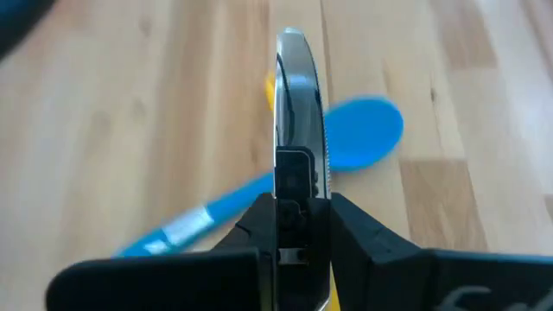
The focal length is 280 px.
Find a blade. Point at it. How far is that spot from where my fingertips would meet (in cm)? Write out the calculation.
Where the fingertips would meet: at (304, 207), depth ≈ 11.0 cm
Blade: at (302, 176), depth ≈ 9.4 cm
Forward = object depth - fingertip depth = 9.4 - 11.0 = -1.6 cm
Right of the fingertips ≈ -0.2 cm
Down from the fingertips ≈ -1.3 cm
Straight-line distance = sqrt(forward^2 + right^2 + down^2) = sqrt((-1.6)^2 + (-0.2)^2 + (-1.3)^2) = 2.1 cm
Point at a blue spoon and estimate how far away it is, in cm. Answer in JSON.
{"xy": [364, 122], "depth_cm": 17.5}
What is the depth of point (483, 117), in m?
0.198
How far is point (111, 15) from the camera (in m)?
0.230
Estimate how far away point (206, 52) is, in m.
0.217
